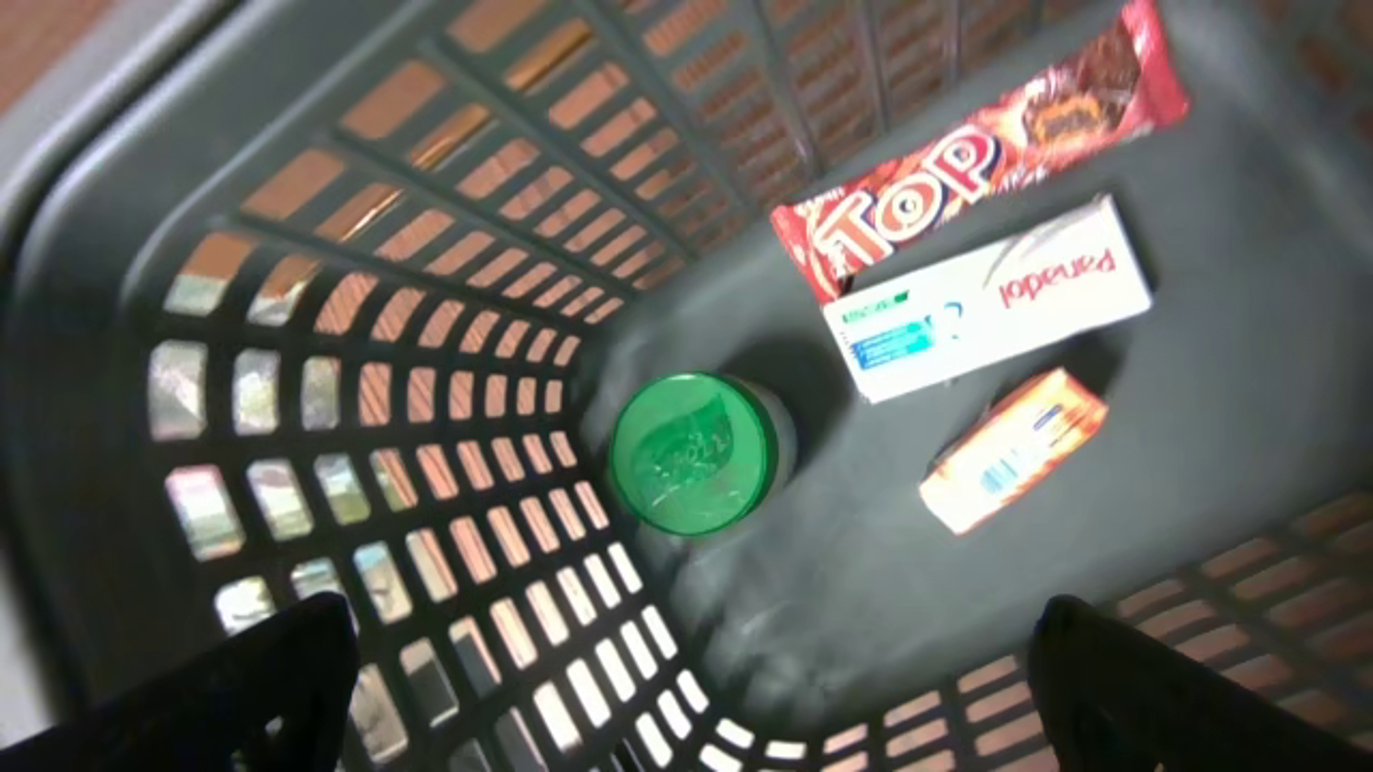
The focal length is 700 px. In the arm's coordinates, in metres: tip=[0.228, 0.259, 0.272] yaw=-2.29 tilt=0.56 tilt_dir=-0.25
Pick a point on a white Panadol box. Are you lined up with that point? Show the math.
White Panadol box: at (1045, 286)
Spot straight below the gripper: (830, 477)
Error right in the picture ~ 0.092 m
Error up in the picture ~ 0.086 m
Picture right, in the arm's axes = (cos(yaw), sin(yaw)) = (cos(-2.29), sin(-2.29)) = (-0.659, -0.752)
Picture up, in the arm's axes = (-sin(yaw), cos(yaw)) = (0.752, -0.659)
Move = error right * picture right + error up * picture up = 0.092 * (-0.659, -0.752) + 0.086 * (0.752, -0.659) = (0.004, -0.126) m
New position = tip + move = (0.228, 0.259) + (0.004, -0.126) = (0.232, 0.133) m
Length of the move = sqrt(0.004**2 + (-0.126)**2) = 0.126 m
Lined up (within 0.02 m)? 0.126 >= 0.02, so no
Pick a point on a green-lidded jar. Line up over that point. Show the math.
Green-lidded jar: at (702, 440)
Spot straight below the gripper: (830, 477)
Error right in the picture ~ -0.043 m
Error up in the picture ~ 0.020 m
Picture right, in the arm's axes = (cos(yaw), sin(yaw)) = (cos(-2.29), sin(-2.29)) = (-0.659, -0.752)
Picture up, in the arm's axes = (-sin(yaw), cos(yaw)) = (0.752, -0.659)
Move = error right * picture right + error up * picture up = -0.043 * (-0.659, -0.752) + 0.020 * (0.752, -0.659) = (0.043, 0.019) m
New position = tip + move = (0.228, 0.259) + (0.043, 0.019) = (0.271, 0.278) m
Length of the move = sqrt(0.043**2 + 0.019**2) = 0.047 m
Lined up already (within 0.02 m)? 0.047 >= 0.02, so no
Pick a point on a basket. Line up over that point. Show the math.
Basket: at (355, 236)
Spot straight below the gripper: (830, 477)
Error right in the picture ~ -0.128 m
Error up in the picture ~ 0.082 m
Picture right, in the arm's axes = (cos(yaw), sin(yaw)) = (cos(-2.29), sin(-2.29)) = (-0.659, -0.752)
Picture up, in the arm's axes = (-sin(yaw), cos(yaw)) = (0.752, -0.659)
Move = error right * picture right + error up * picture up = -0.128 * (-0.659, -0.752) + 0.082 * (0.752, -0.659) = (0.146, 0.042) m
New position = tip + move = (0.228, 0.259) + (0.146, 0.042) = (0.374, 0.301) m
Length of the move = sqrt(0.146**2 + 0.042**2) = 0.152 m
Lined up already (within 0.02 m)? 0.152 >= 0.02, so no
